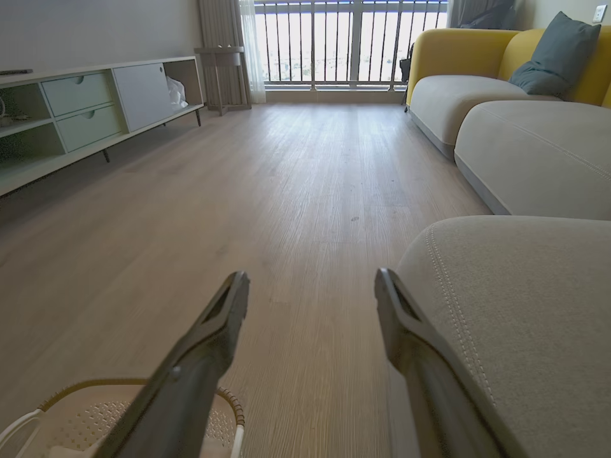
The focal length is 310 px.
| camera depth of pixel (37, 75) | 113.9 cm. |
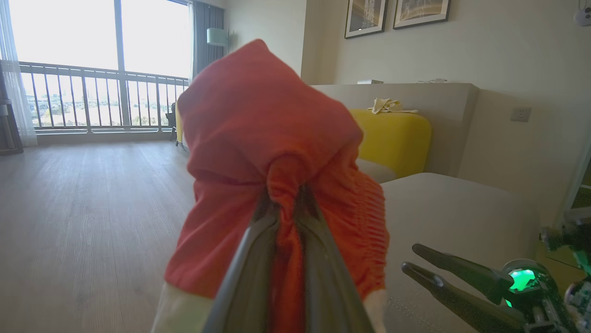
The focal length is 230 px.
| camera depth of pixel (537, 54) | 121.3 cm. |
